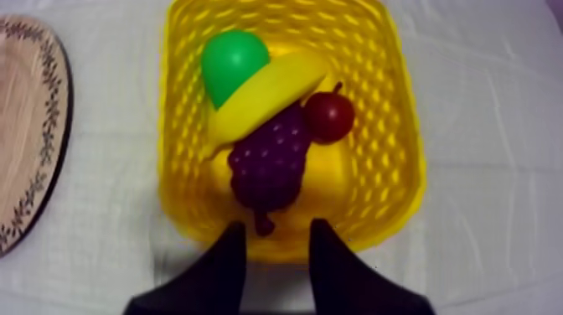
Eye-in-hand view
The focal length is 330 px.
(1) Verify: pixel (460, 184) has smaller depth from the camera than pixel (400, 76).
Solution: no
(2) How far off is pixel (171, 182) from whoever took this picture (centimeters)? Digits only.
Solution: 19.5
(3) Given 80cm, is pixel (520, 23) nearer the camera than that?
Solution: yes
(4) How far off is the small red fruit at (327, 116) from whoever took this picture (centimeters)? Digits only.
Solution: 27.5
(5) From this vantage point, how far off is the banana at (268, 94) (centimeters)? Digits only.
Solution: 24.3
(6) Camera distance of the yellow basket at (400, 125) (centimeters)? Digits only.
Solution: 24.4
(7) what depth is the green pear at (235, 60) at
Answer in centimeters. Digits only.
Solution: 25.0
